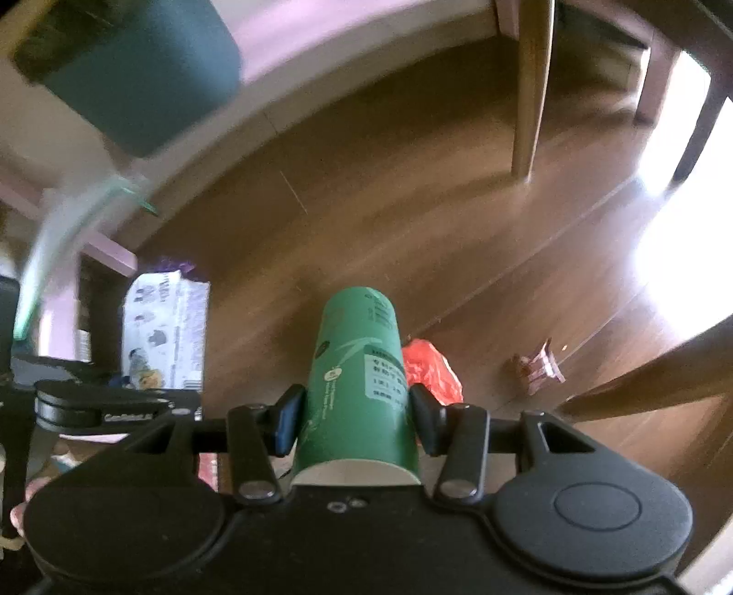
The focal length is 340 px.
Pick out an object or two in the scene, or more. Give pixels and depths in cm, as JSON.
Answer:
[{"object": "green tube", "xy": [355, 371], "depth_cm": 11.2}]

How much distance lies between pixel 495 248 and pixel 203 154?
638 millimetres

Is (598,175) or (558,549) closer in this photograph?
(558,549)

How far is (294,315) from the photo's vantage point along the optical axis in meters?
0.529

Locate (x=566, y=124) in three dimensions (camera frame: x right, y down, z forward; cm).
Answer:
(37.7, -34.9, 48.1)

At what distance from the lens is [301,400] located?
0.111m

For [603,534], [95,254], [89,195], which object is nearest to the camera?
[603,534]

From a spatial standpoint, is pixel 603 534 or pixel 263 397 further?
pixel 263 397

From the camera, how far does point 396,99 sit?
23.73 inches

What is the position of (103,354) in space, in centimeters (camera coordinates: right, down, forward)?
(-62.2, 10.2, 62.9)

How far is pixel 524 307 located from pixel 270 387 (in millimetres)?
388

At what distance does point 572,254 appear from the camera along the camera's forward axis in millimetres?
422

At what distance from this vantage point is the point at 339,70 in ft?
2.009

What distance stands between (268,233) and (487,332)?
16.34 inches

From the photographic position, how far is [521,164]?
0.446 metres

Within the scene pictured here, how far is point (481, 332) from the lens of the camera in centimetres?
43.4

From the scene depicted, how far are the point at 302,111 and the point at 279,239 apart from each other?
32.4cm

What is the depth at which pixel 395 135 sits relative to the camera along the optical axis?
574 mm
